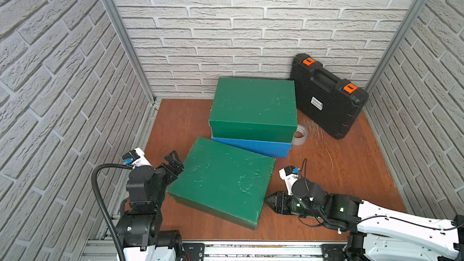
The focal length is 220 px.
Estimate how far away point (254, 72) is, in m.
1.143
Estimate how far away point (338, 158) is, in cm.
101.4
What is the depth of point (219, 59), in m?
1.087
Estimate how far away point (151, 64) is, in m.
1.108
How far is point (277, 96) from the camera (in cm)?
91.3
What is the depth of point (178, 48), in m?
1.043
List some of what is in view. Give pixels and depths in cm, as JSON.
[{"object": "black tool case orange latches", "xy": [322, 96], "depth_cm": 99.2}, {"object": "tape roll front", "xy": [299, 140], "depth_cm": 104.7}]
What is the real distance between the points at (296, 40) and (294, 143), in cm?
47.8
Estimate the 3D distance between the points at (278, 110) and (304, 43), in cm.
37.3
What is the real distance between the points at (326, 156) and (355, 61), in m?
0.498
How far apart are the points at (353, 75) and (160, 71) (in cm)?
100.4
